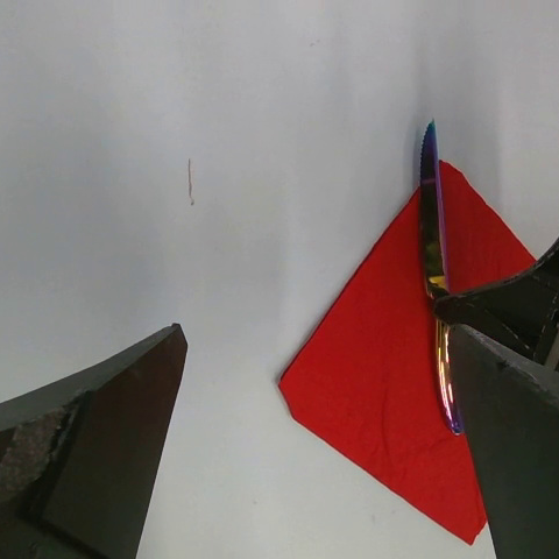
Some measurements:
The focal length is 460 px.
To centre the knife at [430, 191] in view, should the wrist camera pan right or left? -> Right.
Bucketing x into two bins where bin 0 is the right half, which does the knife at [430, 191] fall in, column 1 or column 0? -> Column 0.
